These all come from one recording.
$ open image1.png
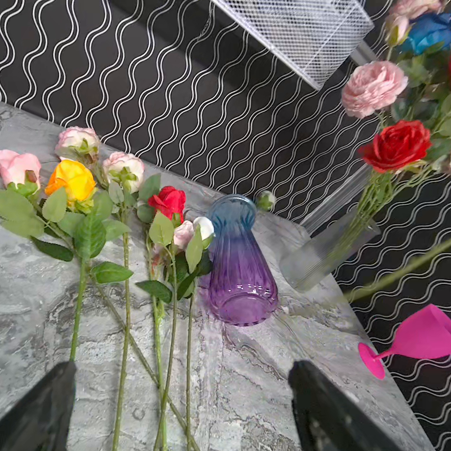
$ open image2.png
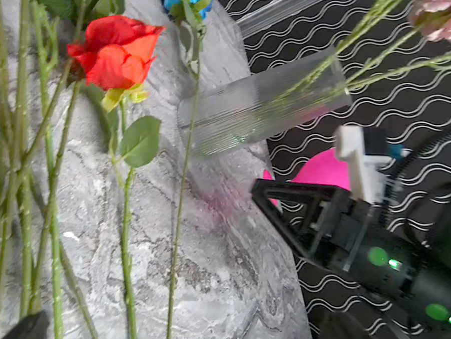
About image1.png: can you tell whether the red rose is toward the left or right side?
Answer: right
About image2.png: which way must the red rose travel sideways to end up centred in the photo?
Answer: right
